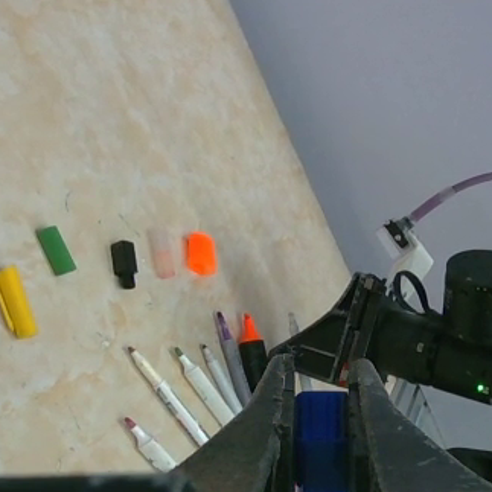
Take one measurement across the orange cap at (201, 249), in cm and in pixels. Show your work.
Real size ≈ 3.7 cm
Endpoints: (201, 232), (201, 274)
Apparent size = 274 − 232 = 42 px
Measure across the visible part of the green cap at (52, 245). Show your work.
Real size ≈ 3.0 cm
Endpoints: (44, 228), (66, 272)
Apparent size = √((66 − 44)² + (272 − 228)²) = 49 px
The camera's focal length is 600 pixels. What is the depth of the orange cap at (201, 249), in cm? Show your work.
Distance = focal length × real size / apparent size = 600 × 3.7 / 42 = 52.9 cm
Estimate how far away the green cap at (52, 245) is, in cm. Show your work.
Distance = focal length × real size / apparent size = 600 × 3.0 / 49 = 36.7 cm
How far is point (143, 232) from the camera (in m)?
0.463
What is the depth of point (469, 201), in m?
0.790
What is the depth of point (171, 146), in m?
0.531
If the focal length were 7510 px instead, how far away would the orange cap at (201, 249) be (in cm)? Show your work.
Distance = focal length × real size / apparent size = 7510 × 3.7 / 42 = 661.6 cm
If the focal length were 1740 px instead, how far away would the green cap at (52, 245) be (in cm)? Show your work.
Distance = focal length × real size / apparent size = 1740 × 3.0 / 49 = 106.5 cm
